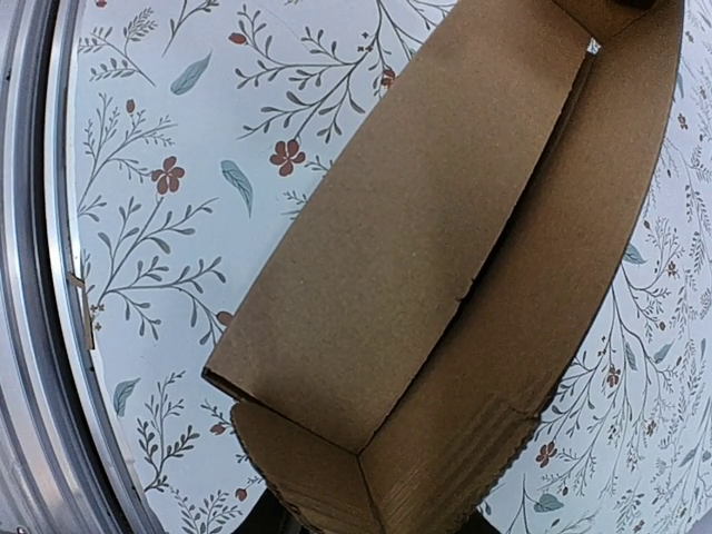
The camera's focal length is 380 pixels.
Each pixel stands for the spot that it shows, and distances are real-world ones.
Euclidean the point at (500, 60)–the point at (582, 401)	23 centimeters
the point at (582, 401) depth	22 centimeters
range the point at (406, 389) to the point at (665, 223)	28 centimeters
closer to camera (the point at (665, 223) vs the point at (106, 152))	the point at (106, 152)
line length the point at (106, 152) to the point at (79, 203)	3 centimeters
estimated depth of the point at (79, 203)	17 centimeters
